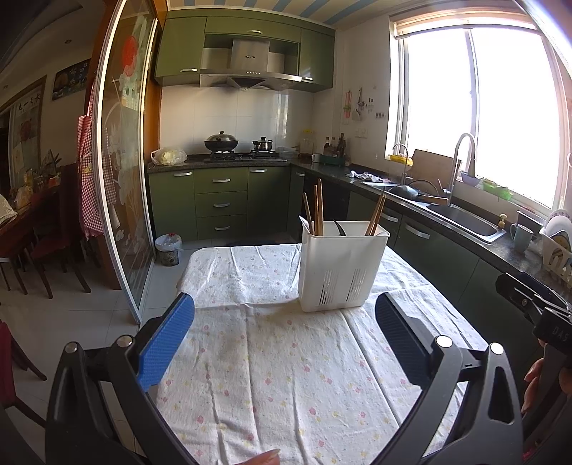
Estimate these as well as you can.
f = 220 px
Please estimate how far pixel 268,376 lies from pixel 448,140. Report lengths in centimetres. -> Just about 166.8 cm.
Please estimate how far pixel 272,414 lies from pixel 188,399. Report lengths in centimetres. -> Just about 11.3 cm.
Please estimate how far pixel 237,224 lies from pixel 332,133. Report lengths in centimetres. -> Just about 135.7 cm.
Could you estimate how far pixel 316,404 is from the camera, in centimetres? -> It's about 22.3 cm away.
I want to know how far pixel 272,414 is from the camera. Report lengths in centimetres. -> Depth: 20.8 cm.
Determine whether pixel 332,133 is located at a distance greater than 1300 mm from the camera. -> yes
